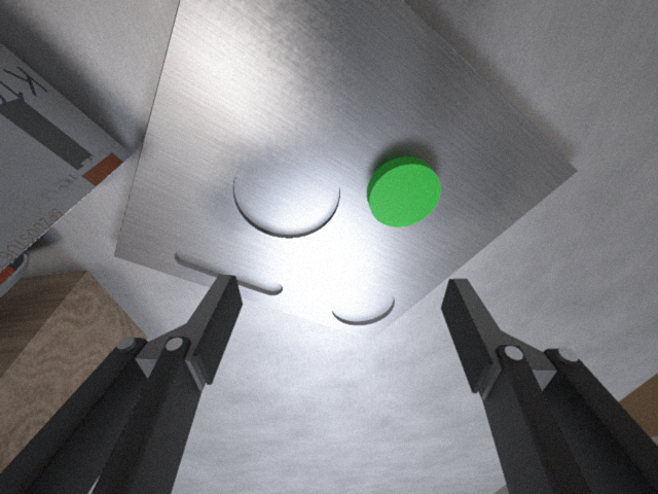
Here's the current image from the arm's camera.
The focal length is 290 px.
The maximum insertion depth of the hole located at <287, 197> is 0.4 centimeters.
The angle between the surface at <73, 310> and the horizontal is 90°.
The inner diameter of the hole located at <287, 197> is 5.4 centimeters.
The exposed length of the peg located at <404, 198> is 0.9 centimeters.
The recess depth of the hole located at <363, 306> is 0.4 centimeters.
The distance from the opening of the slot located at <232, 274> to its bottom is 0.4 centimeters.
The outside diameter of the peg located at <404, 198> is 3.6 centimeters.
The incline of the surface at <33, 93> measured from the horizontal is 90°.
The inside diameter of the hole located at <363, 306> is 4.6 centimeters.
